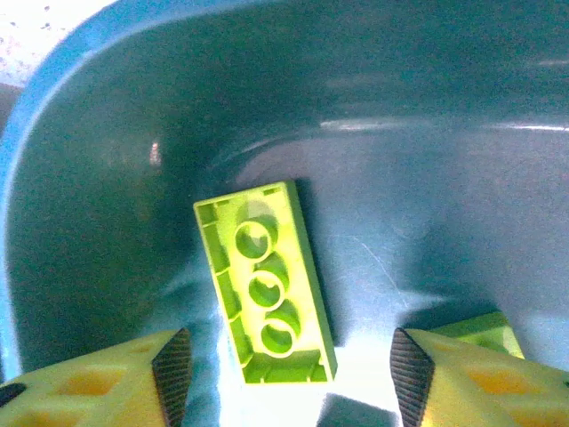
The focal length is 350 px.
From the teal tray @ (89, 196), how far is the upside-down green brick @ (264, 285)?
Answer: 5.7 cm
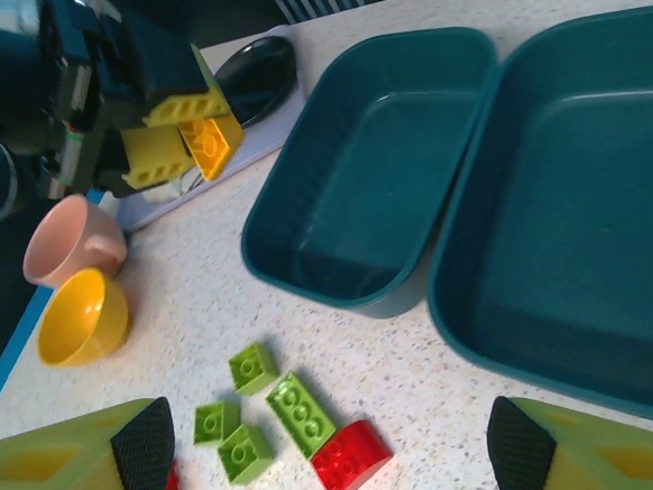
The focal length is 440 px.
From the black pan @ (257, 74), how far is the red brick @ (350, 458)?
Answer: 47.2 cm
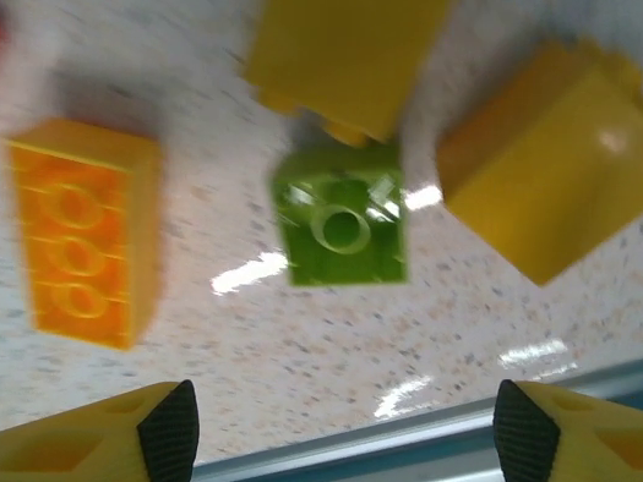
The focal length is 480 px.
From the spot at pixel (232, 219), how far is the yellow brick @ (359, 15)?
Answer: 7.9 cm
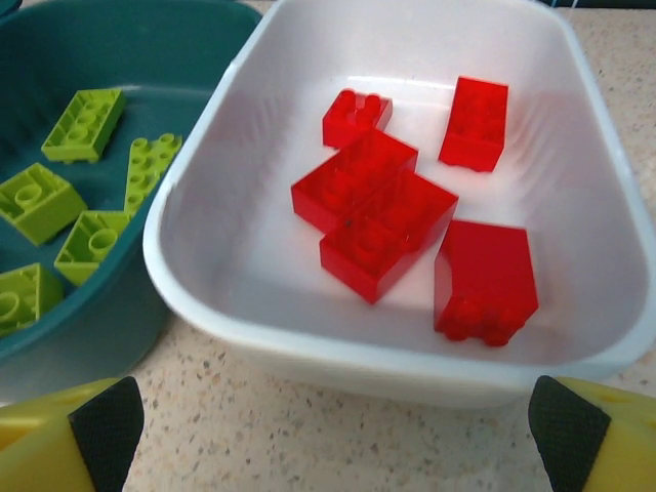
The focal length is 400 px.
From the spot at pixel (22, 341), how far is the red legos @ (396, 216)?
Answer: 14.4 cm
